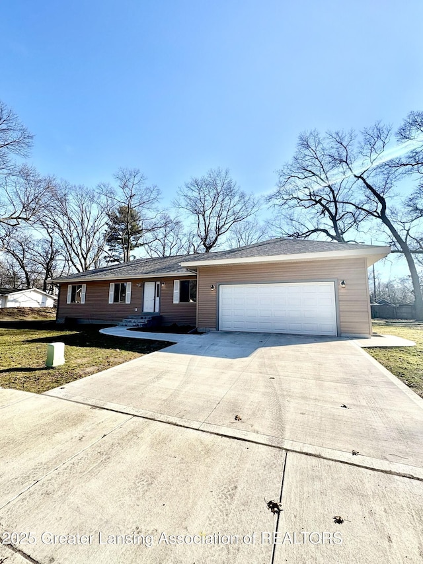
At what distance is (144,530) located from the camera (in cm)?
150

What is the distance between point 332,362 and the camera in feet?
17.5

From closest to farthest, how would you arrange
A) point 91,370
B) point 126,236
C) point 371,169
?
point 91,370 < point 371,169 < point 126,236

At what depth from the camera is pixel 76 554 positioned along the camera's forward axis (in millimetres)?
1354

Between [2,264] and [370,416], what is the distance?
38.9 metres

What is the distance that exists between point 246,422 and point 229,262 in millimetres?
7175

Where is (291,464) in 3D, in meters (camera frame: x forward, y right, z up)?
(2.10, 0.70, -1.59)

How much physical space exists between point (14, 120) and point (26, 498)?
71.2 ft

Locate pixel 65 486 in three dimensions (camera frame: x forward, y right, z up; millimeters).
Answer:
(1856, -1129, -1575)

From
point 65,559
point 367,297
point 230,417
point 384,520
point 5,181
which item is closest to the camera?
point 65,559

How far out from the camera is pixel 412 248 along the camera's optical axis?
22031 mm

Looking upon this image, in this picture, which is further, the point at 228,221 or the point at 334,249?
the point at 228,221

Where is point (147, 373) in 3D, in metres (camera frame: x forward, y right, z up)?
(4.66, -1.25, -1.78)

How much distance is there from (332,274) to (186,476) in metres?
8.29

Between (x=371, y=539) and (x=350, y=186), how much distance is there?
26.1 metres

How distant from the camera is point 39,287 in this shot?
105 ft

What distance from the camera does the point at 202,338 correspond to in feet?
27.5

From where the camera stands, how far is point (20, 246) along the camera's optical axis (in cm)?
2755

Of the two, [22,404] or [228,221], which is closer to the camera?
[22,404]

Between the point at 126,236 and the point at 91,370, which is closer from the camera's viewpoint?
the point at 91,370

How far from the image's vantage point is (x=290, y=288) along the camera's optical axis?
913cm

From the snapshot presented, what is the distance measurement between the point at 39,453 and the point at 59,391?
1.74 m

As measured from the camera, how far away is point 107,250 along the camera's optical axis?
2755 centimetres
